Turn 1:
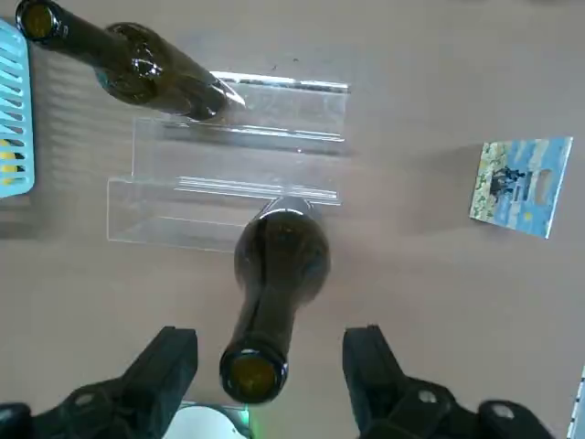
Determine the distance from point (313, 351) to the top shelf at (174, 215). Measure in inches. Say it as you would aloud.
thirteen inches
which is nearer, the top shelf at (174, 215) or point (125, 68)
point (125, 68)
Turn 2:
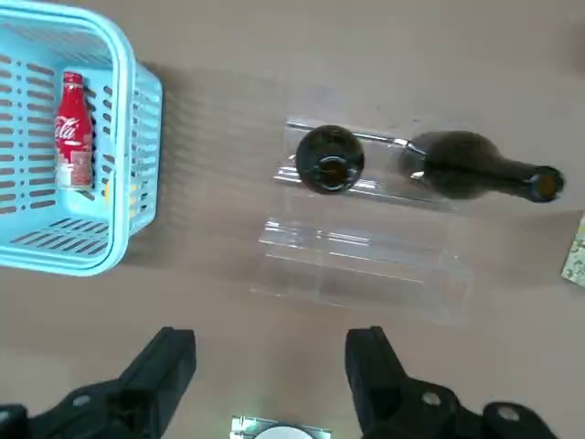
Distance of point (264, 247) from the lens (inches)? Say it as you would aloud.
twenty-five inches
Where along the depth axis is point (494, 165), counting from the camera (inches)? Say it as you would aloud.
thirteen inches
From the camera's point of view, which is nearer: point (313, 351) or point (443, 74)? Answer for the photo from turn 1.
point (443, 74)
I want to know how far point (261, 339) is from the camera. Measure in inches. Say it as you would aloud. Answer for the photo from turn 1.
six inches
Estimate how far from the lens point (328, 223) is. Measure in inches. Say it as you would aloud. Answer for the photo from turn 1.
twenty-three inches
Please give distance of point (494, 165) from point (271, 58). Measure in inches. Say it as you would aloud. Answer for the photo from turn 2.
fifteen inches
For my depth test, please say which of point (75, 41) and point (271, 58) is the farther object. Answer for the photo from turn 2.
point (271, 58)
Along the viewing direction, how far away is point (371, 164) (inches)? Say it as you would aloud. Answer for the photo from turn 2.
twenty-three inches
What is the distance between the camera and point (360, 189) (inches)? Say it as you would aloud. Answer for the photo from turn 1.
twenty-two inches
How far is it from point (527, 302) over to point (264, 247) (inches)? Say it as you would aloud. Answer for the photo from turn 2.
nineteen inches
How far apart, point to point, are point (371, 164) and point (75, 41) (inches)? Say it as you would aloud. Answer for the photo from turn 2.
eighteen inches
